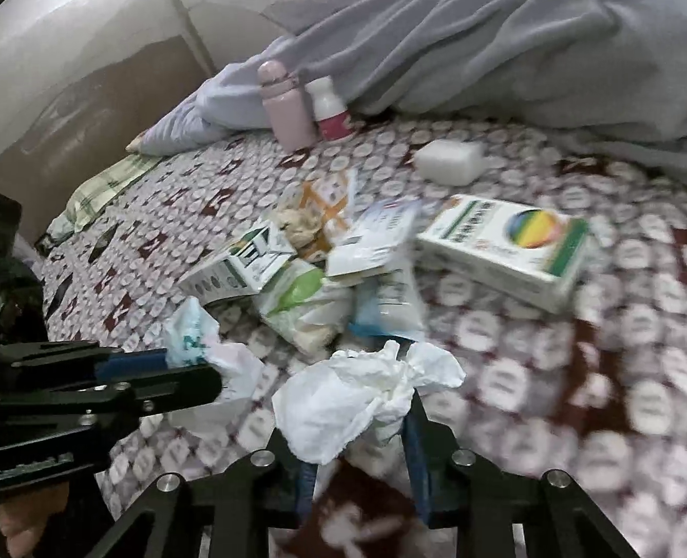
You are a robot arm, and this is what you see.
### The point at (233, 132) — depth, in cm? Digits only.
75.8

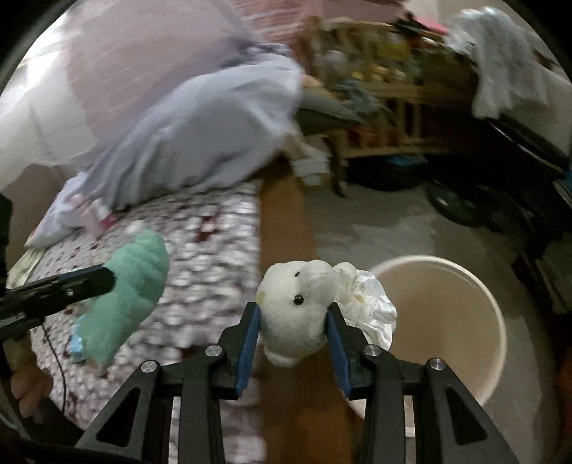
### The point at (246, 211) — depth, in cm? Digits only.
32.2

